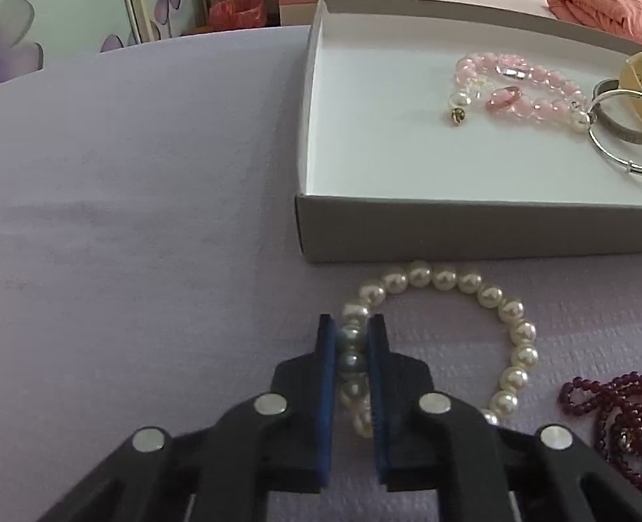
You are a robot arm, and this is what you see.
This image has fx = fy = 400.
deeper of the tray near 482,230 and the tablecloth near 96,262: the tablecloth
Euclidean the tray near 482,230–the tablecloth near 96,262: 15.6 centimeters
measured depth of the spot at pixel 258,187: 17.3 centimeters
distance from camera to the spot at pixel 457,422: 7.1 centimeters
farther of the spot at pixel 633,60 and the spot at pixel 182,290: the spot at pixel 633,60
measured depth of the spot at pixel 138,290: 14.5 centimeters
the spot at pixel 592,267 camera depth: 13.9 centimeters
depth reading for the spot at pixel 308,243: 13.7 centimeters
